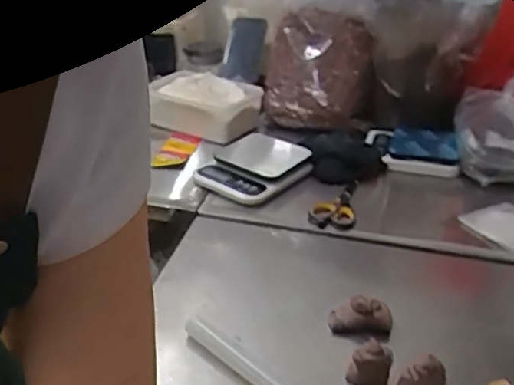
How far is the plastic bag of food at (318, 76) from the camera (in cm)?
120.4
